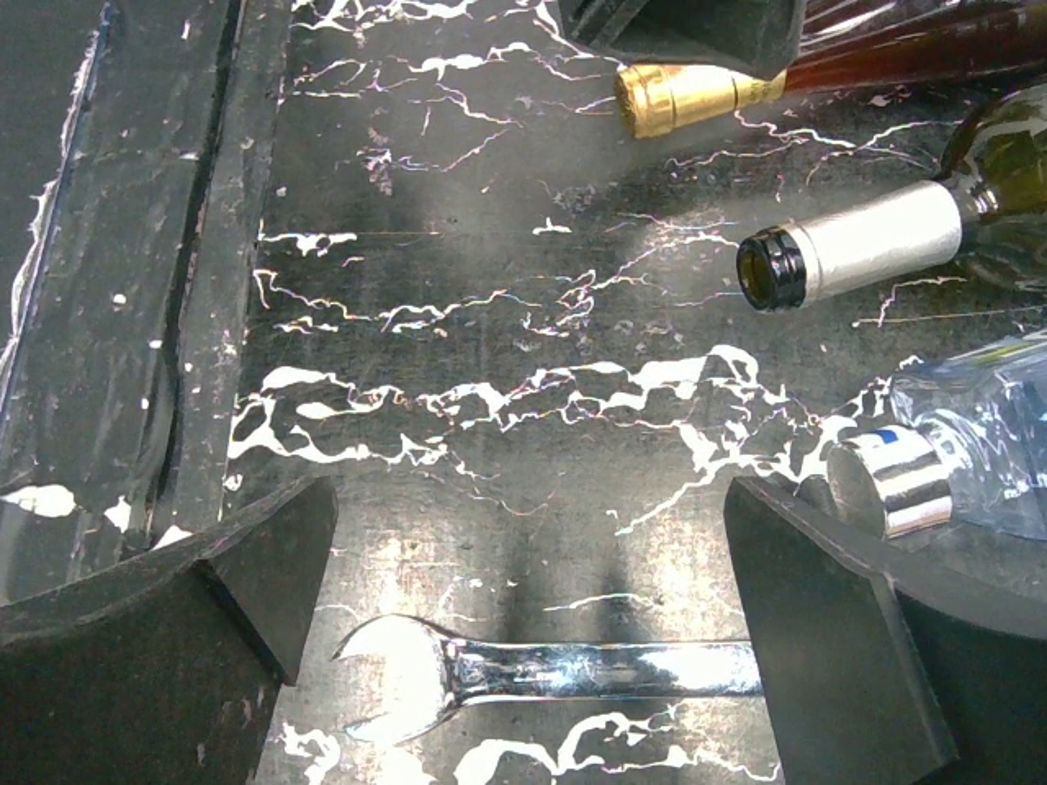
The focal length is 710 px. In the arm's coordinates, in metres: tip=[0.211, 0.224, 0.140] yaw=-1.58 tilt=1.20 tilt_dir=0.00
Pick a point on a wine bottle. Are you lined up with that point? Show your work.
Wine bottle: pixel (876, 41)
Spot straight below the gripper: (539, 557)
Error right in the picture ≈ 0.135 m
Error up in the picture ≈ 0.189 m
Picture right, in the arm's axes = (cos(yaw), sin(yaw)) = (cos(-1.58), sin(-1.58)) = (-0.009, -1.000)
Picture up, in the arm's axes = (-sin(yaw), cos(yaw)) = (1.000, -0.009)
Move = error right * picture right + error up * picture up = 0.135 * (-0.009, -1.000) + 0.189 * (1.000, -0.009) = (0.188, -0.137) m
Goal = tip + move = (0.211, 0.224) + (0.188, -0.137) = (0.399, 0.087) m
Distance to move = sqrt(0.188^2 + (-0.137)^2) = 0.233 m
Lined up (within 0.02 m)? 0.233 >= 0.02, so no
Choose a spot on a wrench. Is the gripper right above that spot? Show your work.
Wrench: pixel (452, 671)
Spot straight below the gripper: (539, 557)
Error right in the picture ≈ -0.032 m
Error up in the picture ≈ -0.040 m
Picture right, in the arm's axes = (cos(yaw), sin(yaw)) = (cos(-1.58), sin(-1.58)) = (-0.009, -1.000)
Picture up, in the arm's axes = (-sin(yaw), cos(yaw)) = (1.000, -0.009)
Move = error right * picture right + error up * picture up = -0.032 * (-0.009, -1.000) + (-0.040) * (1.000, -0.009) = (-0.040, 0.032) m
Goal = tip + move = (0.211, 0.224) + (-0.040, 0.032) = (0.171, 0.256) m
Distance to move = sqrt((-0.040)^2 + 0.032^2) = 0.051 m
Lined up (within 0.02 m)? 0.051 >= 0.02, so no
